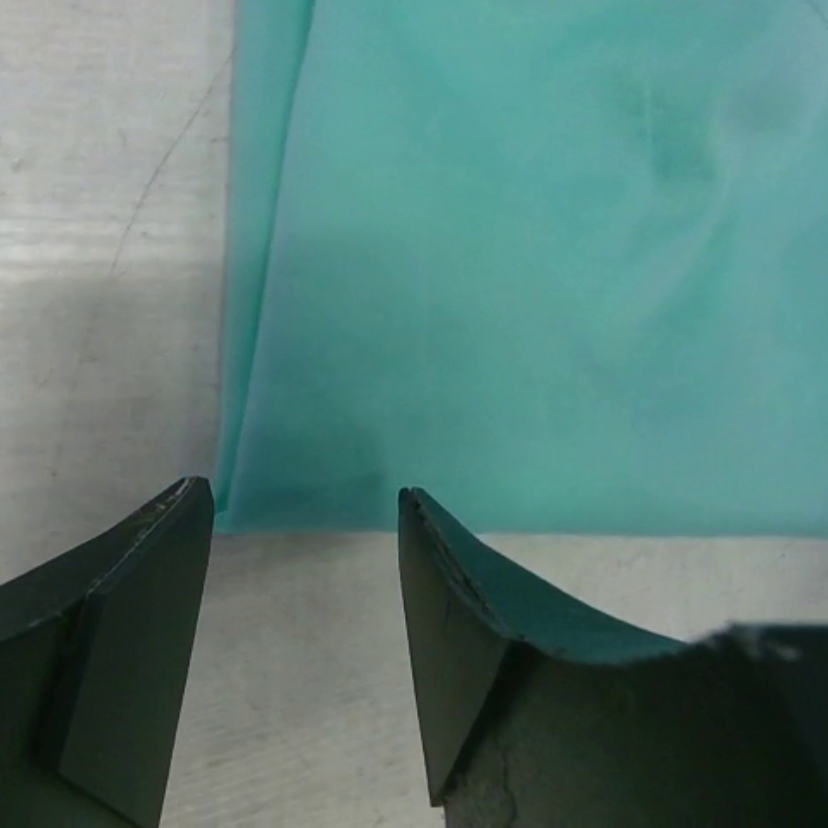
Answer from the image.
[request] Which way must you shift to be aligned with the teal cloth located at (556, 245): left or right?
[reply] Right.
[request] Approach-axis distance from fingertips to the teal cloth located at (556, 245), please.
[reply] 7.6cm.
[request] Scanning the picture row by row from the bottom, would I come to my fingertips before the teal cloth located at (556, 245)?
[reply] Yes.
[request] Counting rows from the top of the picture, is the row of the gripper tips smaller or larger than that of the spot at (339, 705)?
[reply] Smaller.
